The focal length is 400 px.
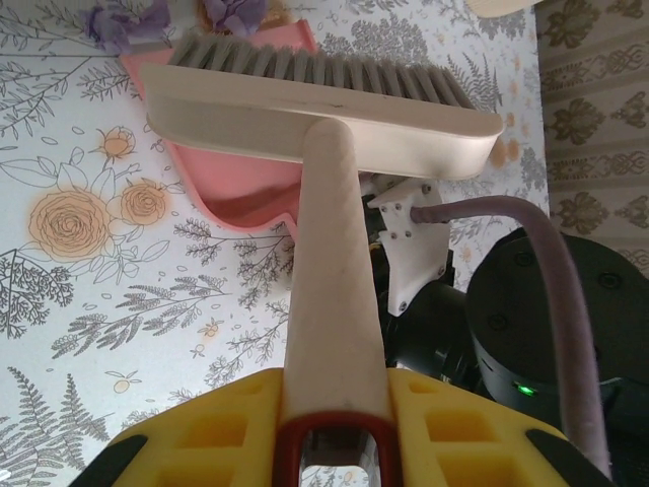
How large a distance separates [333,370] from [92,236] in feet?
0.69

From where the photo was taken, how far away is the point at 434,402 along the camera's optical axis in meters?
0.07

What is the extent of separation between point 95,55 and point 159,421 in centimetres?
24.1

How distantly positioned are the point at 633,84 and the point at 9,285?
27.81 inches

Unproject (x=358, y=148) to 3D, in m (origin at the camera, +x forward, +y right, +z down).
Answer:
(0.162, 0.012, -0.039)

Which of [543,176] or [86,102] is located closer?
[86,102]

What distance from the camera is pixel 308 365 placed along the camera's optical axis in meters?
0.08

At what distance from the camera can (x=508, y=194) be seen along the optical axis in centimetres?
52.0

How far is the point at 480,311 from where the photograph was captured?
0.14 metres

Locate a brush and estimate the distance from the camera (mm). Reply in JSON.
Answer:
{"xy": [330, 112], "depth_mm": 151}

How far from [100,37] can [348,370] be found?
253 mm

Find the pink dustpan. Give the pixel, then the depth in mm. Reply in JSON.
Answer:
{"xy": [238, 194], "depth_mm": 286}

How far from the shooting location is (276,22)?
11.92 inches

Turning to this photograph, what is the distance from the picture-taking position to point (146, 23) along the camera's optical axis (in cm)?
24.5

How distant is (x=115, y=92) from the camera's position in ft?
0.78

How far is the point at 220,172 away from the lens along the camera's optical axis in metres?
0.28

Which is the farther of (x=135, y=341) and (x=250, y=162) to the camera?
(x=250, y=162)

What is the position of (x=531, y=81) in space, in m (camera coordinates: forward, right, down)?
(0.549, 0.286, -0.228)

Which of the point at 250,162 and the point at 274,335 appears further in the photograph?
the point at 274,335

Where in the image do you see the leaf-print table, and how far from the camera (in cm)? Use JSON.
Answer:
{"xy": [80, 304], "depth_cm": 23.1}
